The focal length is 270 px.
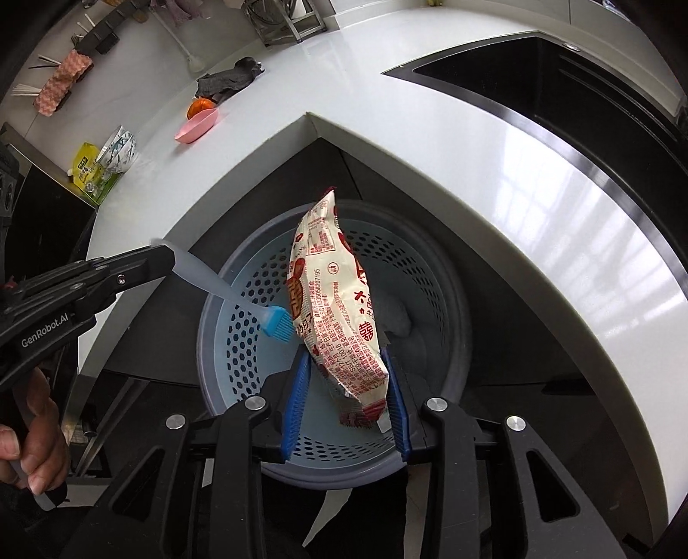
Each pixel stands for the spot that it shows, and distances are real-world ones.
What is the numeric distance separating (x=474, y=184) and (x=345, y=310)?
0.106 metres

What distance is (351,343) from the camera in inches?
4.12

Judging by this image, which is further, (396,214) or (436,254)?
(396,214)

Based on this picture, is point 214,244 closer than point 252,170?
No

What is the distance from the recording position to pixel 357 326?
108 millimetres

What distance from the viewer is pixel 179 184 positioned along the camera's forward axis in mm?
256

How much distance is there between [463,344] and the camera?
0.169m

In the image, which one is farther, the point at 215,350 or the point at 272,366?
the point at 272,366

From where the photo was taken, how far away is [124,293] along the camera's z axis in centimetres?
22.9

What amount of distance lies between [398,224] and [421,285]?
0.082 meters

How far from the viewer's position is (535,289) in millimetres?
117

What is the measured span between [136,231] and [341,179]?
11.40 inches

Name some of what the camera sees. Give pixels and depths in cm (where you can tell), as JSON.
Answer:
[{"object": "round grey perforated plastic bin", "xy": [241, 344], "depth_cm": 30.5}, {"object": "blue-bristled silicone pastry brush", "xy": [275, 322]}, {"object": "cream-and-red printed foil snack bag", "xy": [340, 310], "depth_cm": 11.0}]

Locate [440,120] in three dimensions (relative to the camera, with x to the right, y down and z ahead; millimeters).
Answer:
(72, -131, 159)

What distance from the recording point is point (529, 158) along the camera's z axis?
0.126 meters

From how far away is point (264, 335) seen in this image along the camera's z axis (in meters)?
0.338

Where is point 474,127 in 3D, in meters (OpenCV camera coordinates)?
(0.094, -0.121, 0.148)

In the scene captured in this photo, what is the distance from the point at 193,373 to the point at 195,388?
3.29 inches
